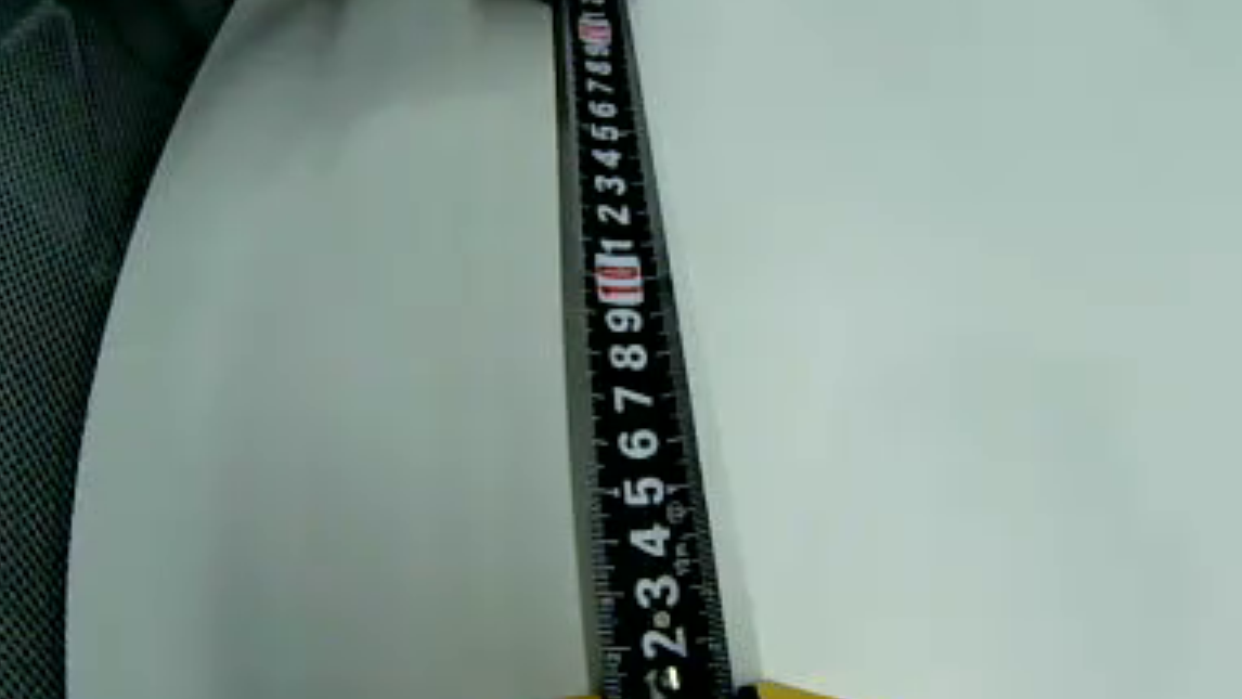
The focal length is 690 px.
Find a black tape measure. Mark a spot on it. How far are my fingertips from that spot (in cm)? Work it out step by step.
Where the fingertips would meet: pixel (697, 664), depth ≈ 12.5 cm
Black tape measure: pixel (664, 681), depth ≈ 10.6 cm
Forward = object depth - fingertip depth = 10.6 - 12.5 = -1.9 cm
Right of the fingertips ≈ -0.6 cm
Down from the fingertips ≈ -0.6 cm
Straight-line distance = √(forward² + right² + down²) = √((-1.9)² + (-0.6)² + (-0.6)²) = 2.1 cm
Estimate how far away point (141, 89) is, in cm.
23.1
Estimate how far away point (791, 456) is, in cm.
14.2
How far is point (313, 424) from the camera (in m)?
0.149
